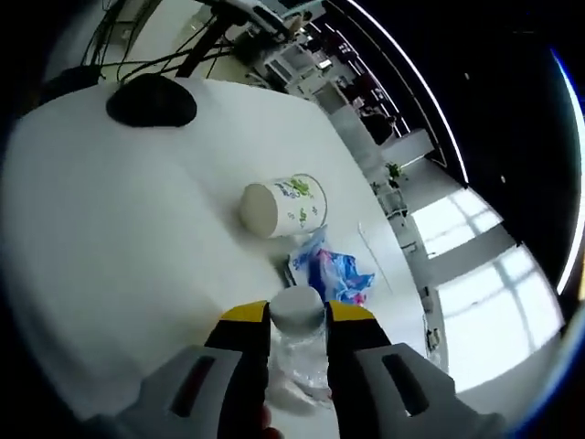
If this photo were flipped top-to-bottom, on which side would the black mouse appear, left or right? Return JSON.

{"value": "left"}

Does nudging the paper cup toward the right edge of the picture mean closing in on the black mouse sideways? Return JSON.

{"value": "no"}

